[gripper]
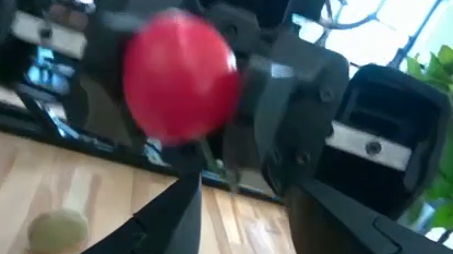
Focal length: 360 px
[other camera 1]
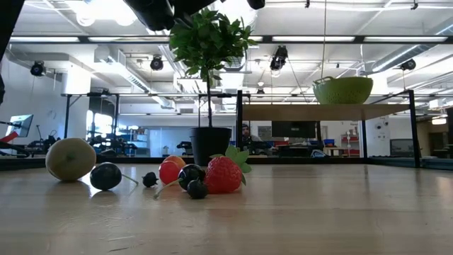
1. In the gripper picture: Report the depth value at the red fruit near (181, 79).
0.072 m or so.
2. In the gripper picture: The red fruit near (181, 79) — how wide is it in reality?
I'd say 0.026 m.
